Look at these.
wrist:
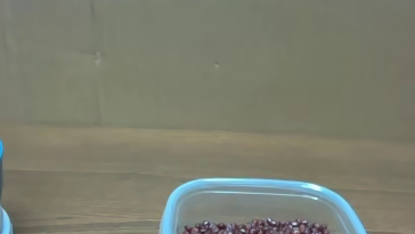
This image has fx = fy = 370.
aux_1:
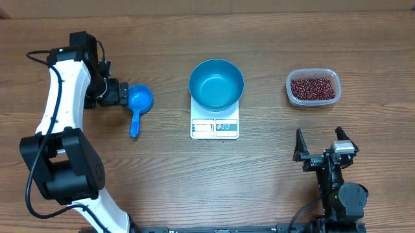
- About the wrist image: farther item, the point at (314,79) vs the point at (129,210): The point at (314,79).
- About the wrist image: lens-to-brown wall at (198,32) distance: 58.4 centimeters.
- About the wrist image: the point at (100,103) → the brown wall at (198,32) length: 20.3 centimeters.
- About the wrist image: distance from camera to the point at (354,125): 63.8 centimeters.
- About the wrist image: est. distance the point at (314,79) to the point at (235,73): 12.8 centimeters.
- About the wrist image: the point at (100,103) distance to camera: 62.6 centimeters.
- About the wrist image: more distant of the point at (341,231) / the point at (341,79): The point at (341,79).
